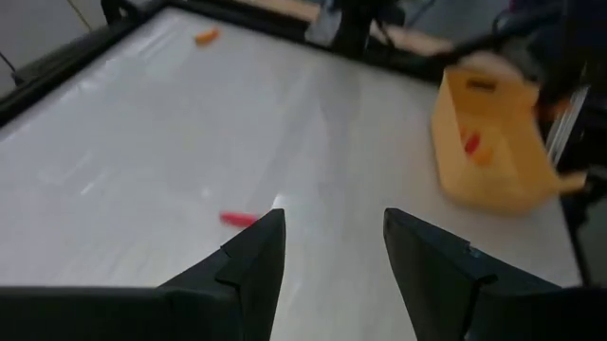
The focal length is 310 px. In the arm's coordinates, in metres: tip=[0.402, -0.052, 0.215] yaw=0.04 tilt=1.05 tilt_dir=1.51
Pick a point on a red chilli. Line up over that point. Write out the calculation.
Red chilli: at (238, 219)
Where the gripper would land: below the image
Gap right in the image ≈ -0.052 m
Gap up in the image ≈ 0.123 m
Image right, in the arm's axes = (cos(yaw), sin(yaw)) = (cos(0.04), sin(0.04)) = (0.999, 0.040)
Image up, in the arm's axes = (-sin(yaw), cos(yaw)) = (-0.040, 0.999)
Move = gap right · image right + gap up · image up = -0.052 · (0.999, 0.040) + 0.123 · (-0.040, 0.999) = (-0.057, 0.121) m
New position = tip + move = (0.402, -0.052) + (-0.057, 0.121) = (0.345, 0.069) m
Distance to move = √((-0.057)² + 0.121²) = 0.134 m
Lined up before moving (within 0.02 m)? 0.134 ≥ 0.02, so no
